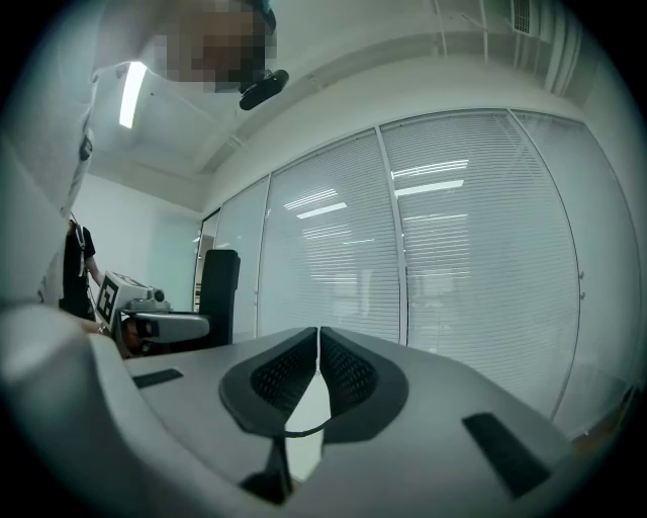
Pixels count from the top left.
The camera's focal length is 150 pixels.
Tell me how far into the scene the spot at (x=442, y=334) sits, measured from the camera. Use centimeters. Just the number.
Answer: 57.0
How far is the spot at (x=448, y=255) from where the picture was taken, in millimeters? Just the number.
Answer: 618
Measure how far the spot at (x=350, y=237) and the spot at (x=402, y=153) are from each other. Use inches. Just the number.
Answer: 25.5
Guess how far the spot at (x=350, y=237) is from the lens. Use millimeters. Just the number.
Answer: 904
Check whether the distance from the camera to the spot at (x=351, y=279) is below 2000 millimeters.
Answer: Yes.
